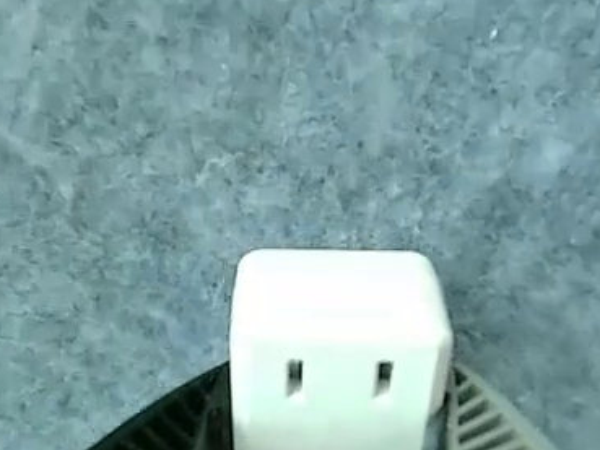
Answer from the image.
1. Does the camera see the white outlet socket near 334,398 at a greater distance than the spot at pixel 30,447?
no
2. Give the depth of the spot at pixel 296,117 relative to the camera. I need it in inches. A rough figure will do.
Looks like 5 in.
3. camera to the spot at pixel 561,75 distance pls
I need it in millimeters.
Somewhere near 120 mm.
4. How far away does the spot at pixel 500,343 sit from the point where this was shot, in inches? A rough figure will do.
It's roughly 5 in from the lens.
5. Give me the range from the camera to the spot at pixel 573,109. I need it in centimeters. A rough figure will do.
12 cm, roughly.
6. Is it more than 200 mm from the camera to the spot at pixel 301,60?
no
